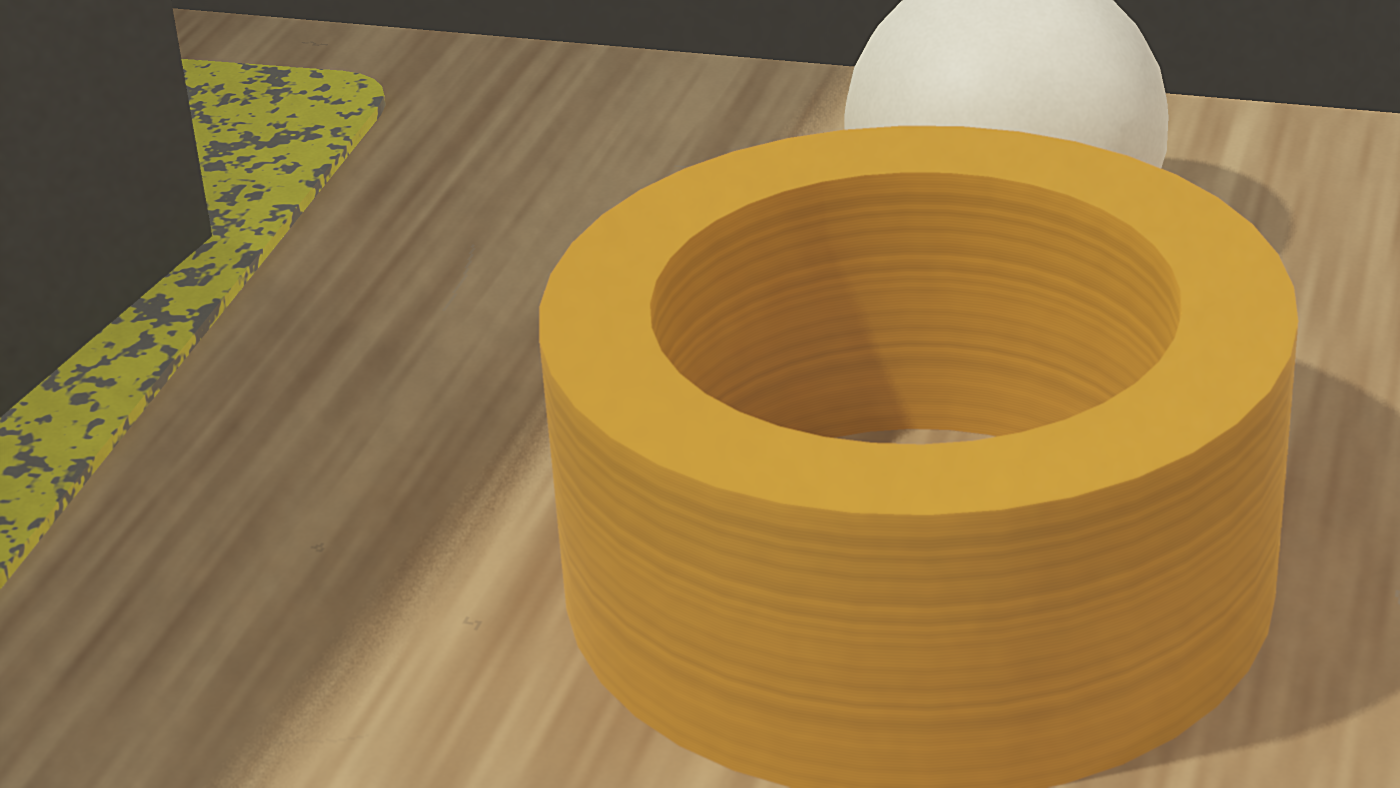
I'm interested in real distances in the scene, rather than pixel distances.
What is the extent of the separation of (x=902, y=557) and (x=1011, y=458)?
0.020 meters

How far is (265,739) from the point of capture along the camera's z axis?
0.376 metres

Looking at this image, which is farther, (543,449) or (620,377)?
(543,449)

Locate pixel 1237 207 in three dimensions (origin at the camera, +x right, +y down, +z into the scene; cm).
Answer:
(10.1, -3.5, 49.2)

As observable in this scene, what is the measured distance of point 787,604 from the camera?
34.4 cm

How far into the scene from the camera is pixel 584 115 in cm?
53.9

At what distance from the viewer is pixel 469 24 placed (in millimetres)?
706

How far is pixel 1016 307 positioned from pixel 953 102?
0.135ft

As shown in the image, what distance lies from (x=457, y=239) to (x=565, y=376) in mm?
139

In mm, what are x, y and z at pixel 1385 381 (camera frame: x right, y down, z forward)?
(115, -2, 440)

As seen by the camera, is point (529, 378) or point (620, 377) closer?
point (620, 377)

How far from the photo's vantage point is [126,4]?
1.509 feet

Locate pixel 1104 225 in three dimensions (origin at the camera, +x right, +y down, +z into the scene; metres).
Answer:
(0.061, -0.025, 0.397)

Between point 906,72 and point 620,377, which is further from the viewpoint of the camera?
point 906,72

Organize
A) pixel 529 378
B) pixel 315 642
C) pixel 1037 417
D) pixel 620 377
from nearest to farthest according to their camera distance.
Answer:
pixel 620 377
pixel 315 642
pixel 1037 417
pixel 529 378

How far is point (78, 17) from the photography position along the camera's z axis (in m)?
0.448

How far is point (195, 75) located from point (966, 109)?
0.643ft

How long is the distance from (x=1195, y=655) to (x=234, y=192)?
23.2 cm

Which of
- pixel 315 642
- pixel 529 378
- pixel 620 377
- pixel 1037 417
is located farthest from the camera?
pixel 529 378

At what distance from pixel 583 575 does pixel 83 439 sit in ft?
0.360

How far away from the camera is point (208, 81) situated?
1.824 feet

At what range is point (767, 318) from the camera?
41.6 cm

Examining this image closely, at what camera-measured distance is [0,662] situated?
1.295 ft
